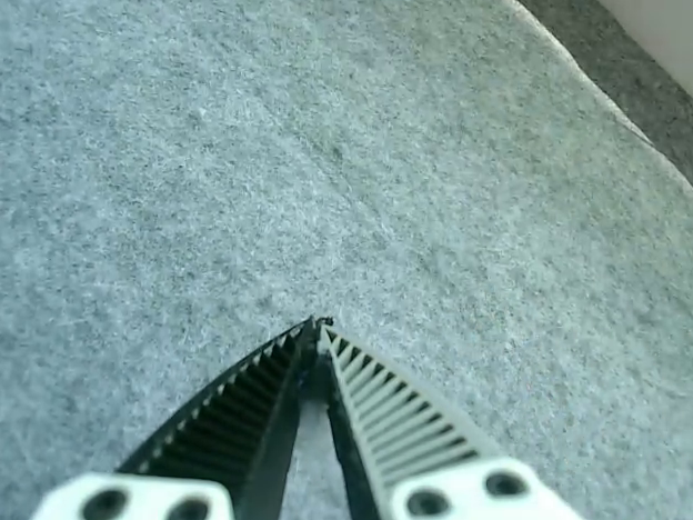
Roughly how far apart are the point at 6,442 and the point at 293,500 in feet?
0.274

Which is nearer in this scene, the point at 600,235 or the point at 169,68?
the point at 169,68

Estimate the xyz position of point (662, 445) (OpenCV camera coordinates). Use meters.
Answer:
(0.141, 0.082, 0.224)

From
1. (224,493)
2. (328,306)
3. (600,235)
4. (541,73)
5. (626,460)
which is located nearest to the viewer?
(224,493)

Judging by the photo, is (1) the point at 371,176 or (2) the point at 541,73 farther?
(2) the point at 541,73

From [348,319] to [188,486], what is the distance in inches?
4.73

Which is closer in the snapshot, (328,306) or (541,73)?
(328,306)

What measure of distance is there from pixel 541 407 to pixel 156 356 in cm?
15.2

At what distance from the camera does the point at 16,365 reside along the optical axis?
145 mm

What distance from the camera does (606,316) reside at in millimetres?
244

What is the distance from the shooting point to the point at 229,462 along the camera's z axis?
0.085 metres

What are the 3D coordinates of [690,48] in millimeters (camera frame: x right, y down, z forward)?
(249, -153, 362)

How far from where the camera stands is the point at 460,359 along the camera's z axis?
202mm

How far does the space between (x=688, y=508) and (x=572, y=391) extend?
0.071 m

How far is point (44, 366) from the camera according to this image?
0.483ft

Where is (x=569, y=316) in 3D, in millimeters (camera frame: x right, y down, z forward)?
(104, 26, 235)

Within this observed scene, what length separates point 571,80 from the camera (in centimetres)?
32.0

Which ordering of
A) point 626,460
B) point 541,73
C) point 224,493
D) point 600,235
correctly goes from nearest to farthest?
point 224,493, point 626,460, point 600,235, point 541,73

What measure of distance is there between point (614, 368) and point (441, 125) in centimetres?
14.3

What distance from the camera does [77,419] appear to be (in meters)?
0.145

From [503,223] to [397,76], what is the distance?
3.69 inches

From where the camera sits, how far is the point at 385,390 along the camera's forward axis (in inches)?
3.88

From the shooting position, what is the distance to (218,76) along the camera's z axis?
0.216 metres
